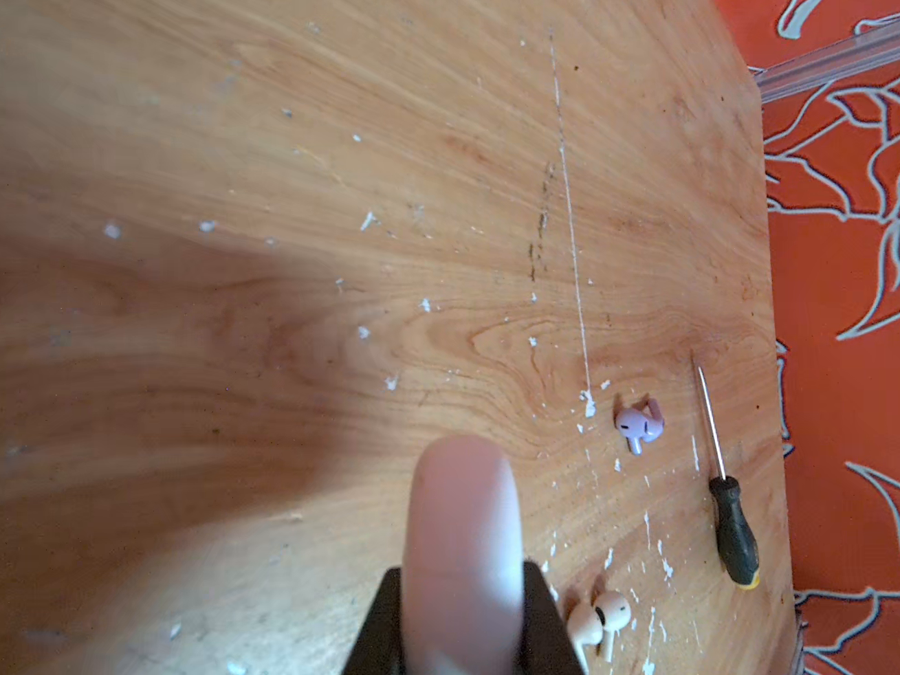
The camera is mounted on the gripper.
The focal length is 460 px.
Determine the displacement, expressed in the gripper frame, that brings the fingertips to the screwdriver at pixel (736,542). 22.7 centimetres right / 22.3 centimetres down / 19.3 centimetres forward.
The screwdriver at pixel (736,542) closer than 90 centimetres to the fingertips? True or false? True.
